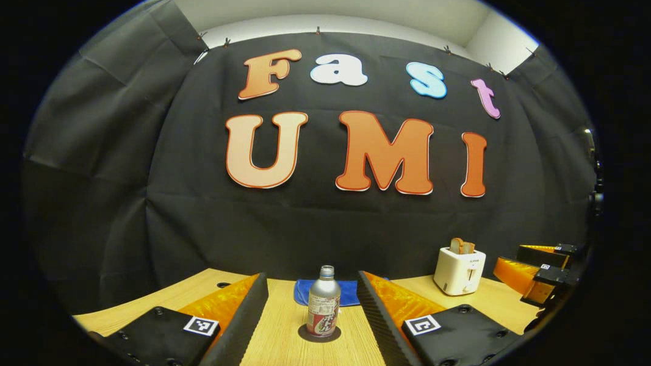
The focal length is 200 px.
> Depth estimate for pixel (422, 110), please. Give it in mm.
667 millimeters
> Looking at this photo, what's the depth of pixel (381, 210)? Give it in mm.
623 millimeters
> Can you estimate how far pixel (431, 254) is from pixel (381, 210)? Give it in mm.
302 millimeters
